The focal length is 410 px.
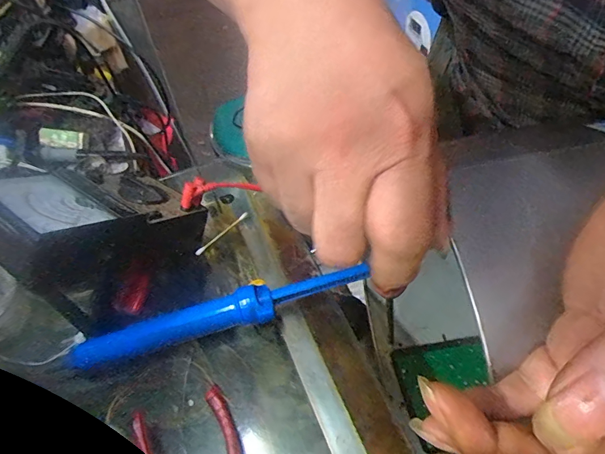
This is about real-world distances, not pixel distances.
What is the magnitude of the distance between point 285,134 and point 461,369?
1.239 feet

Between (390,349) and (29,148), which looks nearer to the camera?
(390,349)

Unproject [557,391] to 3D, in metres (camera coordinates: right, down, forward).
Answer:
(0.071, 0.045, 0.112)

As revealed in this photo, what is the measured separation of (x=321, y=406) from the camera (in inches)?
12.83

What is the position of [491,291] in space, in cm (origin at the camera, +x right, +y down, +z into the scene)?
(9.0, 3.1, 19.1)

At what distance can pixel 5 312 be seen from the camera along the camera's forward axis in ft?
1.18

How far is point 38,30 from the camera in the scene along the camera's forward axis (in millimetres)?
648

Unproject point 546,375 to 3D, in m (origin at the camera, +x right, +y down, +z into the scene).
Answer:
(0.103, 0.063, 0.171)

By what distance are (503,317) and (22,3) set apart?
2.598 feet

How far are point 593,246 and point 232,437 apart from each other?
260mm

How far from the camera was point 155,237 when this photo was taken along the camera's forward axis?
38.5cm

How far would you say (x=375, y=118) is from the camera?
16.0 cm

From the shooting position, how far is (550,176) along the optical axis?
22.3cm

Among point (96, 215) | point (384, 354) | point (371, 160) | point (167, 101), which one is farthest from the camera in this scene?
point (167, 101)

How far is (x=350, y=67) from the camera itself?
16.6cm

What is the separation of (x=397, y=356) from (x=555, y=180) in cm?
28.4

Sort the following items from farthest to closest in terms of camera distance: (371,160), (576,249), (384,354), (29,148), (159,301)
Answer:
(29,148)
(384,354)
(159,301)
(576,249)
(371,160)

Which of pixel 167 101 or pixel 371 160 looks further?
pixel 167 101

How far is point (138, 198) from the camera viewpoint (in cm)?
39.6

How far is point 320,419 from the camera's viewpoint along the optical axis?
1.055 feet

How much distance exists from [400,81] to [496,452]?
0.461ft

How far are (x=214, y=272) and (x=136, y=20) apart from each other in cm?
76.4

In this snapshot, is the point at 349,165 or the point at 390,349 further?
the point at 390,349
